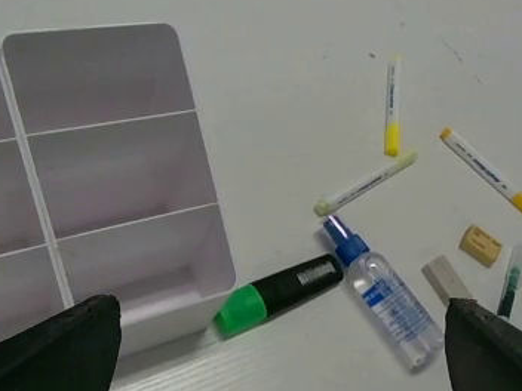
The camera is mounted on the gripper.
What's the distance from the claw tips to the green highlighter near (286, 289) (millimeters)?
267
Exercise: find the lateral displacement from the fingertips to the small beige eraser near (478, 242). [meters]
0.158 right
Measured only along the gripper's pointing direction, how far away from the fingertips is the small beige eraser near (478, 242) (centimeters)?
24.0
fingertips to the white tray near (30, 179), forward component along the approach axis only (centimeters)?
12.4
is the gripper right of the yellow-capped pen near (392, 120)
no
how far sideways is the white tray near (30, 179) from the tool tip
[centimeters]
13.0 left
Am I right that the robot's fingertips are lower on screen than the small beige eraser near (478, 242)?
yes
